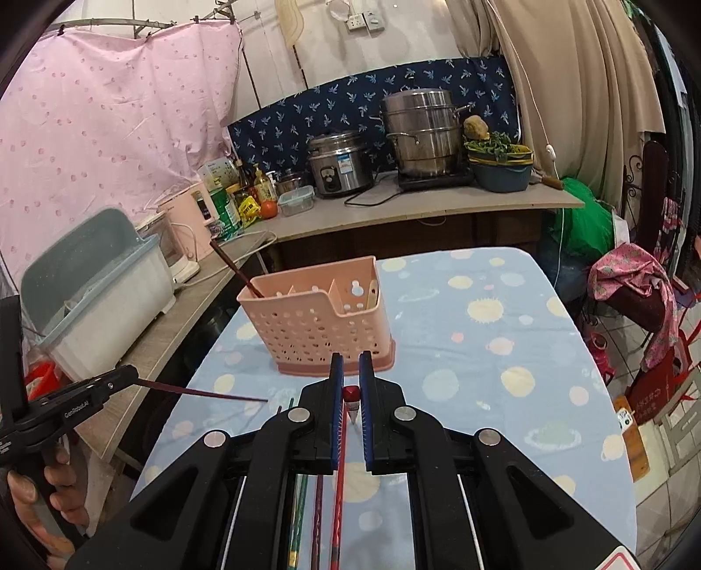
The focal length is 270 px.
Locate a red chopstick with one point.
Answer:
[350,397]

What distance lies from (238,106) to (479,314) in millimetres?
1563

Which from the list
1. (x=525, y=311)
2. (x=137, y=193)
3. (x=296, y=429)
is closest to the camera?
(x=296, y=429)

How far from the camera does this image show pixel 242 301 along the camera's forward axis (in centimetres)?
33.8

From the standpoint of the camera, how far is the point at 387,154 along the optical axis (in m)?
1.194

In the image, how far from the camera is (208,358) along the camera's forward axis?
49.0 cm

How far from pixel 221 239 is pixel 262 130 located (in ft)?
2.184

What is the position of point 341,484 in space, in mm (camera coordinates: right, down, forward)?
(-13, 209, 245)

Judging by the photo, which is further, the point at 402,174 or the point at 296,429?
the point at 402,174

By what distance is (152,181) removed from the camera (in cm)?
73.8

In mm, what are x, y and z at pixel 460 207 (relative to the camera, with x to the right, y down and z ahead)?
(313, -254, 717)

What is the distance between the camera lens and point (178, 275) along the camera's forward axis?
2.240 ft

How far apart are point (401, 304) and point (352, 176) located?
717 mm

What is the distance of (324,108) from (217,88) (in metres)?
0.577

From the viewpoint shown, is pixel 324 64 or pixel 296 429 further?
pixel 324 64

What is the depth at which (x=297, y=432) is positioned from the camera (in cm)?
6.8

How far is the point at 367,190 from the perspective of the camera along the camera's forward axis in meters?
1.062

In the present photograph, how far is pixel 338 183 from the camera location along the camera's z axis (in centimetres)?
100.4
